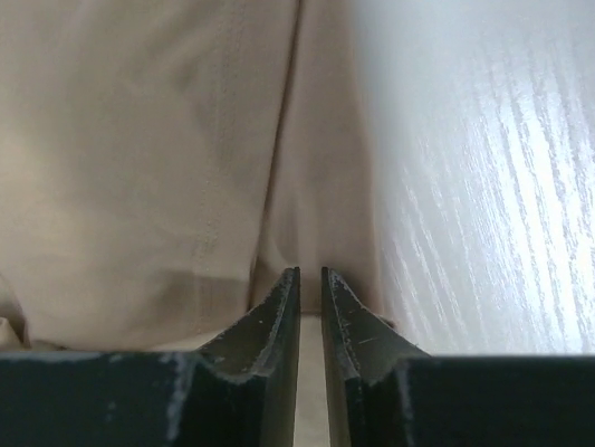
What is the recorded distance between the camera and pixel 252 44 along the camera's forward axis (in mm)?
144

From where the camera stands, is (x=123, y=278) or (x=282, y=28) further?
(x=123, y=278)

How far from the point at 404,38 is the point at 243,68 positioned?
5.4 cm

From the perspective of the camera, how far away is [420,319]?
6.58 inches

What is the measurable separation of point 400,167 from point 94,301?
0.470ft

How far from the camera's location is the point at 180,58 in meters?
0.15

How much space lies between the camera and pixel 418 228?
15.7 cm

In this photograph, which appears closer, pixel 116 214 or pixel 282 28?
pixel 282 28

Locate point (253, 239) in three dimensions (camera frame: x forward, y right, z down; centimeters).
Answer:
(16.7, -1.7, 0.6)

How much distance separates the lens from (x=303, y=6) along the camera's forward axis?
13.8 centimetres

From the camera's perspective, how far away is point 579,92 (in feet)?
0.44

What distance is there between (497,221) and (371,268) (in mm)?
48

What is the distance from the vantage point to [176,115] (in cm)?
15.7

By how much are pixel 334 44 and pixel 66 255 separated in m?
0.14

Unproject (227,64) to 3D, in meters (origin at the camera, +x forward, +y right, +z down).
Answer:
(0.148, -0.024, -0.054)

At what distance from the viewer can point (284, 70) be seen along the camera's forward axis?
146 mm

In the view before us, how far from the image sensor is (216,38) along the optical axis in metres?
0.14

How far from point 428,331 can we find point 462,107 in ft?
0.28

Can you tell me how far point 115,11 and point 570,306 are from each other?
193mm

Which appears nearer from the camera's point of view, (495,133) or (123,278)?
(495,133)

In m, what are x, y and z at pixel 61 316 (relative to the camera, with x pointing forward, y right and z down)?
(0.199, -0.108, 0.043)
